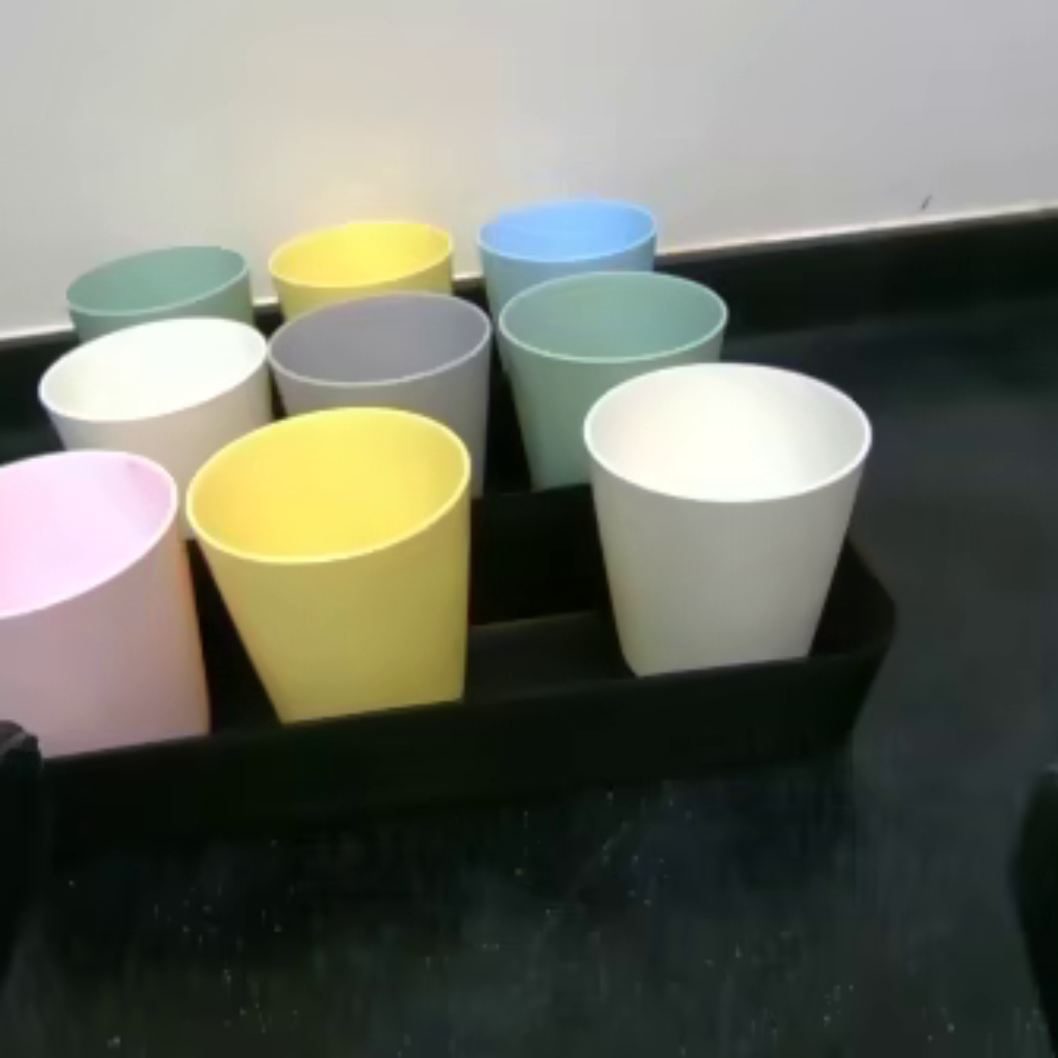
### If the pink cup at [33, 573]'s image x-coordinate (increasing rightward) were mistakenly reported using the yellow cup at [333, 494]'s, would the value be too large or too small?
Too large

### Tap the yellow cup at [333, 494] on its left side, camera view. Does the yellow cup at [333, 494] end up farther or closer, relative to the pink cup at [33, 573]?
Farther

